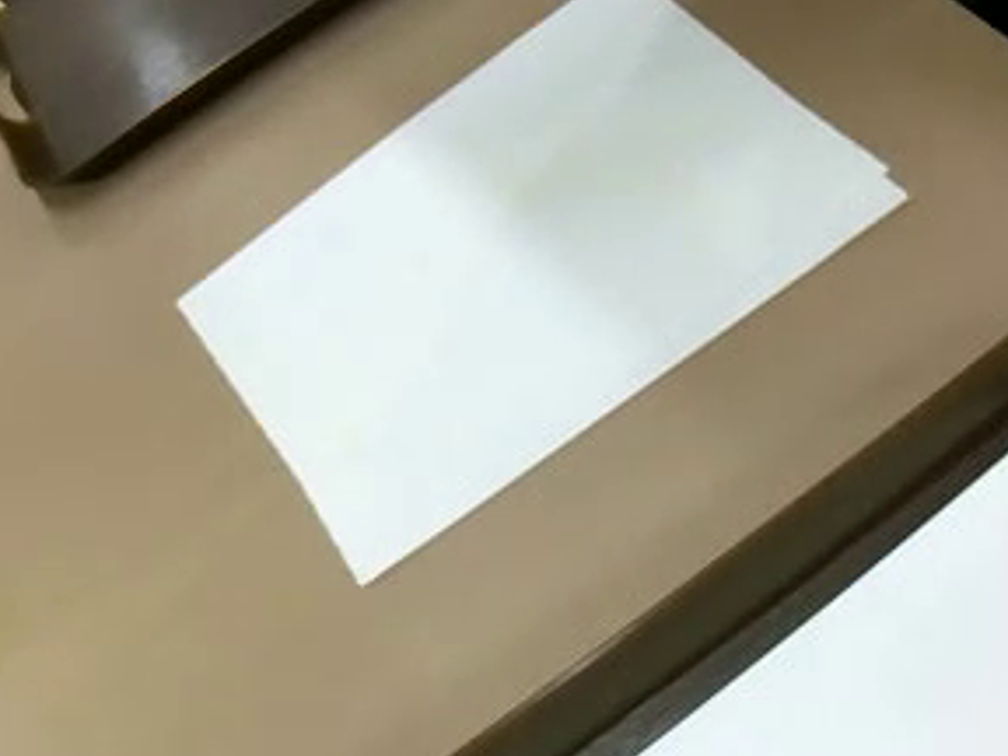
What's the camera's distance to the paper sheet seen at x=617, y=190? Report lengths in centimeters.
Depth: 58.8 cm.
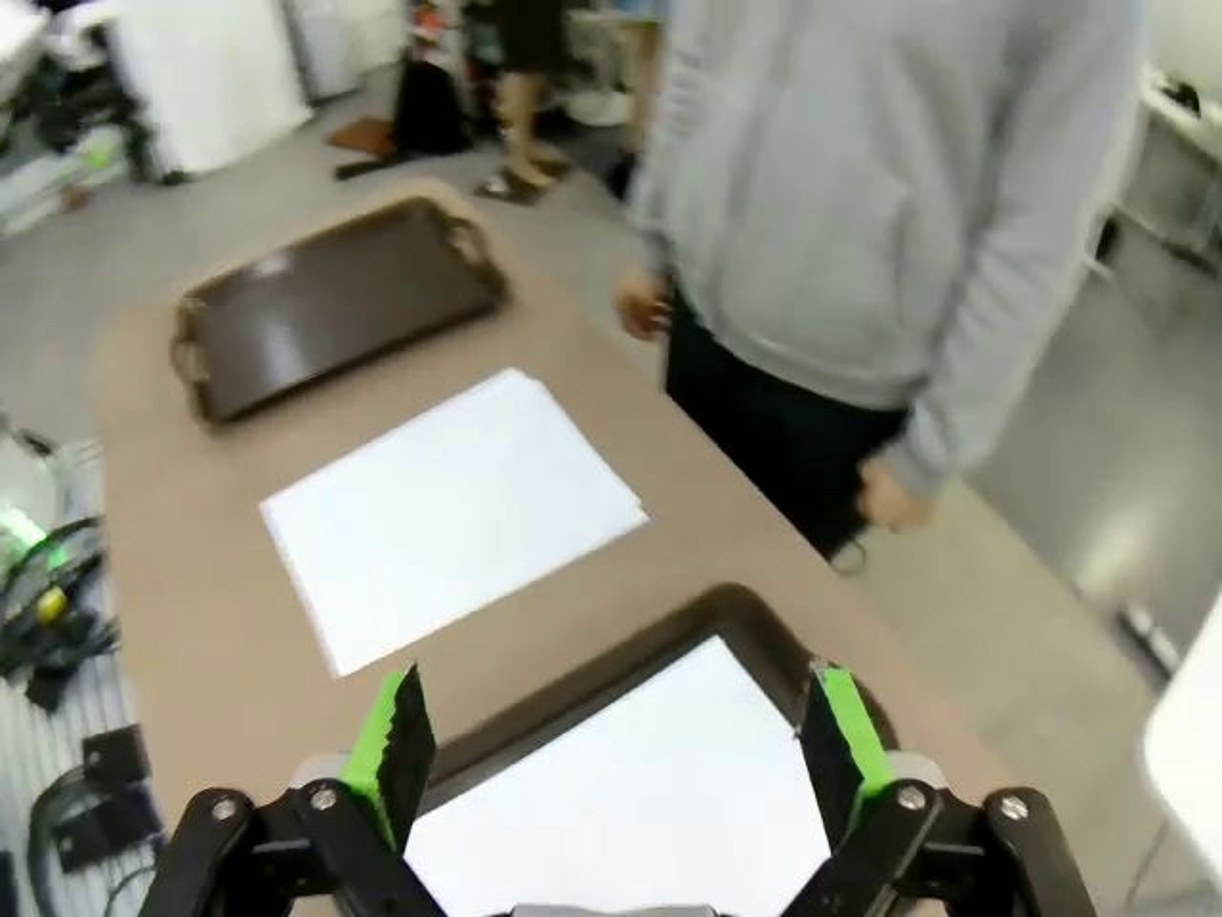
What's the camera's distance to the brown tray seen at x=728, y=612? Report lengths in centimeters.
Depth: 53.1 cm.
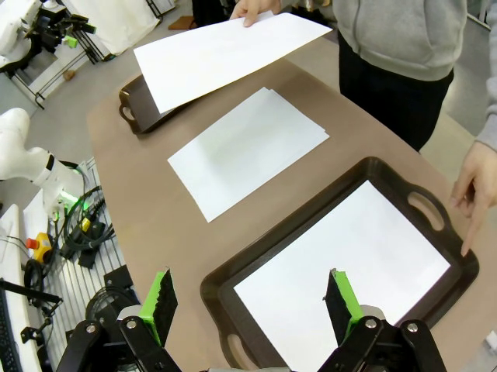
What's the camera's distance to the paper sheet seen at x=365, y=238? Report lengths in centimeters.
Depth: 42.6 cm.
